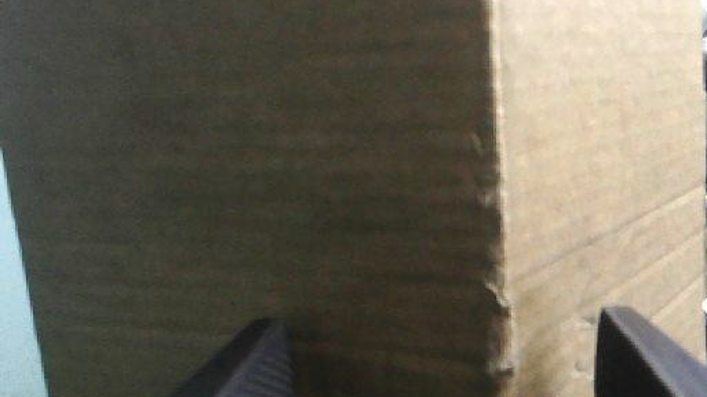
- measured depth of the box at (x=489, y=160): 3.9 inches
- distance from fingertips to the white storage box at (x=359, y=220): can't see any white storage box
